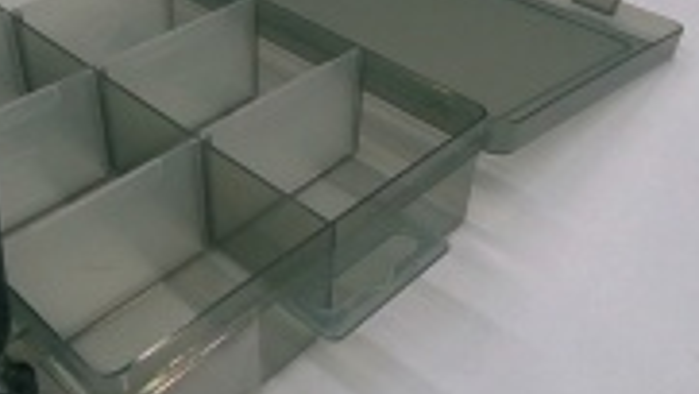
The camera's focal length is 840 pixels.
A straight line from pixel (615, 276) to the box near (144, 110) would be 14.4 centimeters long.
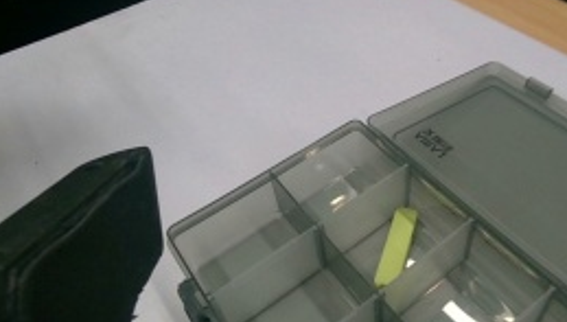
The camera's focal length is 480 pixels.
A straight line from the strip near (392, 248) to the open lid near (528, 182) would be 9.9 centimeters long.
